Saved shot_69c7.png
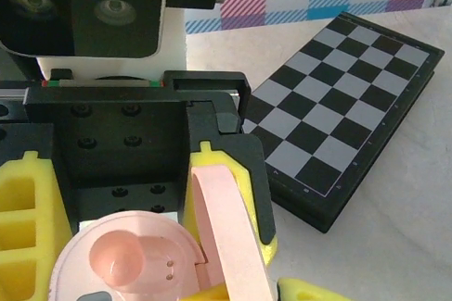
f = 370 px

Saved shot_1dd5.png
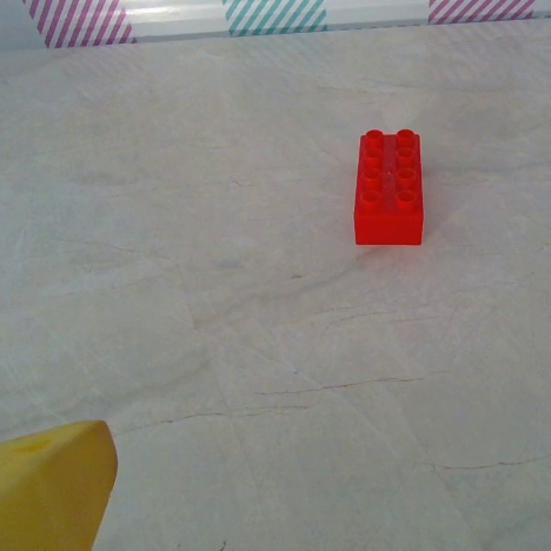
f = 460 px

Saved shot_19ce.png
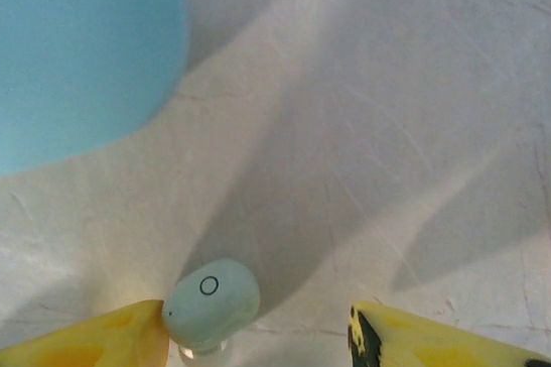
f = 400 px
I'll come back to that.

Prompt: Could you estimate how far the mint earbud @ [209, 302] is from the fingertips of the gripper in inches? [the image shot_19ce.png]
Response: 0.6 in

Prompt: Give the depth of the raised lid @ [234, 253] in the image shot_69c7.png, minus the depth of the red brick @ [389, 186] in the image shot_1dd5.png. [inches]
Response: -6.0 in

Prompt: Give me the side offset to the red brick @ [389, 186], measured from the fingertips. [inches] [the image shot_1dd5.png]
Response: Right by 0.9 in

